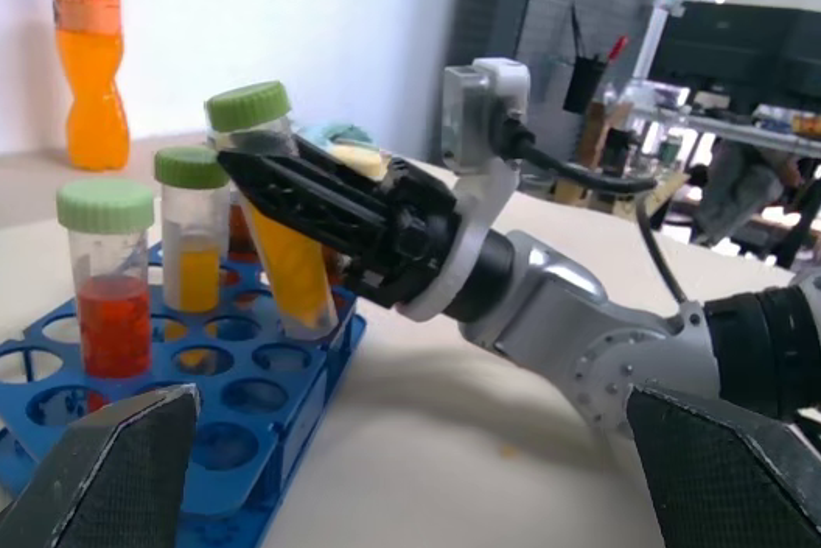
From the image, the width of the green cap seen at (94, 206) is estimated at 3.2 centimetres.
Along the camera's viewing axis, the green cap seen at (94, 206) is 20.9 centimetres out.
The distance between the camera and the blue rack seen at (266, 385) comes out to 25.9 centimetres.
